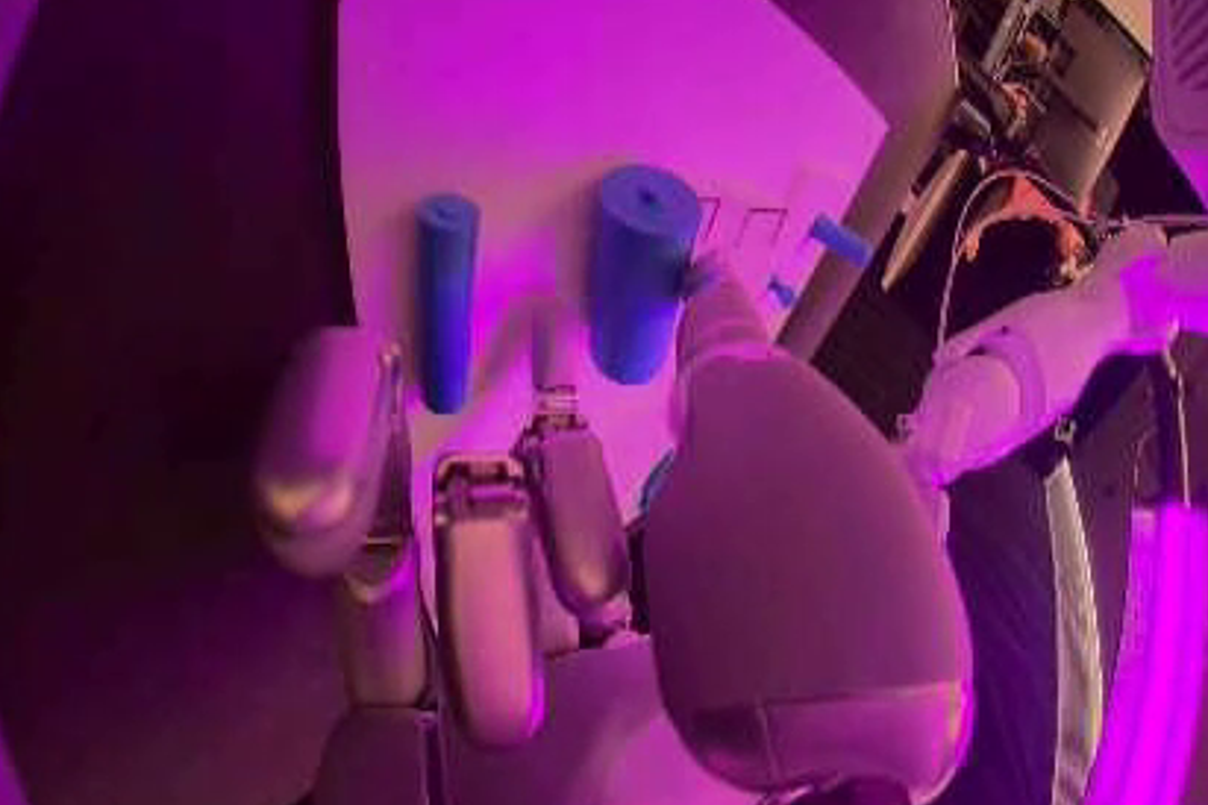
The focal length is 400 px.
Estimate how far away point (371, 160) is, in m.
0.069
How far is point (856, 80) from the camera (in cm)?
19.4
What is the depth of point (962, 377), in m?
0.325
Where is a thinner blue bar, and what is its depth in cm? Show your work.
Position in the image: (451, 295)
Opposite edges: (446, 195), (446, 412)
Size in pixels = 412 - 195 = 217 px
Physical size ≈ 4.9 cm
Distance from the camera = focal length * physical size / size in pixels = 400 * 4.9 / 217 = 9.0 cm
